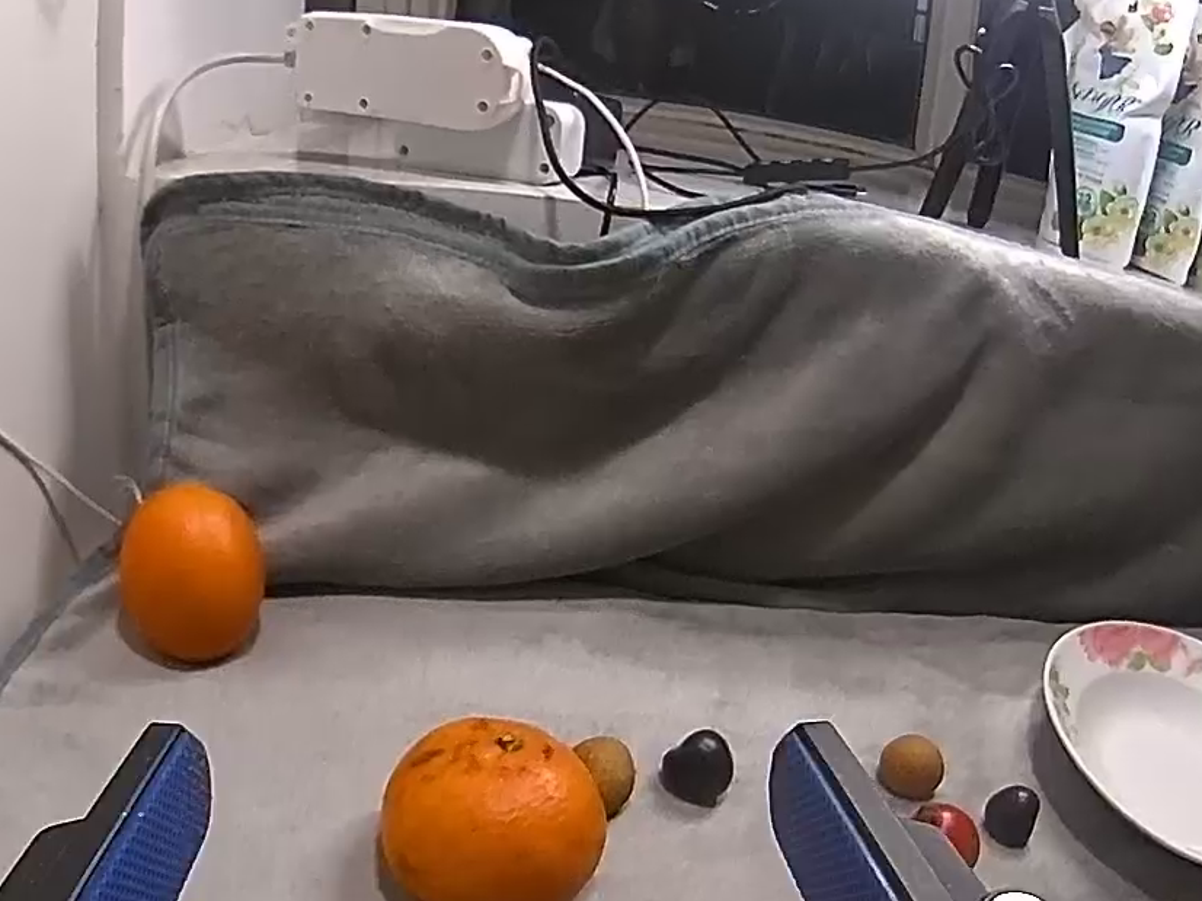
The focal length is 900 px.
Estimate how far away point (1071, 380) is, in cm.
37.9
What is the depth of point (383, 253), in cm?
39.2
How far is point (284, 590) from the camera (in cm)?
42.3
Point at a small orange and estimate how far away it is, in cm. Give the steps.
Location: (188, 545)
Opposite edges: (190, 483), (190, 661)
Apparent size = 661 - 483 = 178 px
Physical size ≈ 7.5 cm
Depth = focal length · physical size / apparent size = 900 · 7.5 / 178 = 37.9 cm
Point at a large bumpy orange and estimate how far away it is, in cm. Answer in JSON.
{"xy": [495, 814], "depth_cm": 25.3}
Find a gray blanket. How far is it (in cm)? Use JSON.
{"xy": [795, 401], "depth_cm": 39.7}
